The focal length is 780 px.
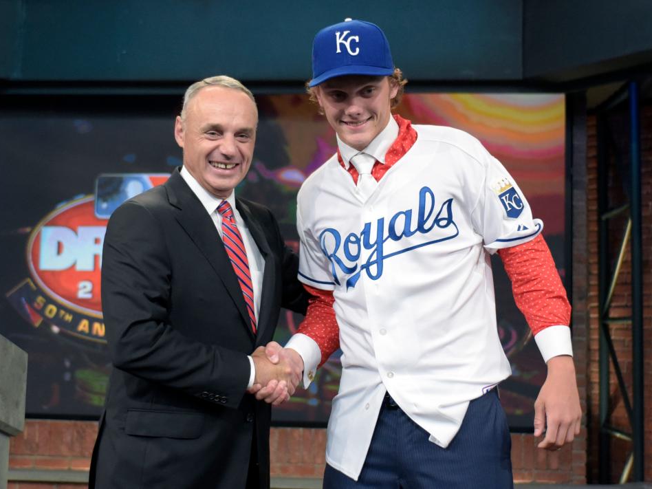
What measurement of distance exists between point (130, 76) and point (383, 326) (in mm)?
3501

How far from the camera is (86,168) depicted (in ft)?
17.0

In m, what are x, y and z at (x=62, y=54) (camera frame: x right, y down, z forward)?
(-1.69, -1.22, 4.97)

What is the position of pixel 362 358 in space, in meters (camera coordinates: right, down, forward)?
(0.10, 0.30, 2.02)

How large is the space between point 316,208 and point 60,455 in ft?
12.1

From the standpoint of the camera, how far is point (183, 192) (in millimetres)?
2197

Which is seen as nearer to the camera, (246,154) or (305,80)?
(246,154)

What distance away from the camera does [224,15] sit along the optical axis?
4.88 meters

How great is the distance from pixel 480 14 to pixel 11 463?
13.7 ft

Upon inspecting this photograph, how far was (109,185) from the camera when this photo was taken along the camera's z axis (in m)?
5.16

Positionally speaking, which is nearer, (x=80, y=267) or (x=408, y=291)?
(x=408, y=291)

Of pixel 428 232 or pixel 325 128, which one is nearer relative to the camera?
pixel 428 232

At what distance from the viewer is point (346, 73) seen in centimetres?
200

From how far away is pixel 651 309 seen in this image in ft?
19.2

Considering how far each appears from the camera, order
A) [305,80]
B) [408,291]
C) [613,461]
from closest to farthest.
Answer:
1. [408,291]
2. [305,80]
3. [613,461]

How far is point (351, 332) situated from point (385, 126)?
0.57 meters

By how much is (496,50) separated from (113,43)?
2.42 metres

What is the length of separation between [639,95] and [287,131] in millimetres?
2340

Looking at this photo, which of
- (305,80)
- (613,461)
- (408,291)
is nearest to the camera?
(408,291)

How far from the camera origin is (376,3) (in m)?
4.81

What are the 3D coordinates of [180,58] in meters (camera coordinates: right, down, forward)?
(-0.92, -1.17, 4.90)

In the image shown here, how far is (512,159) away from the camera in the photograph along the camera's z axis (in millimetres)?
4951

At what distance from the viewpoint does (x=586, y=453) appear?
18.4 feet
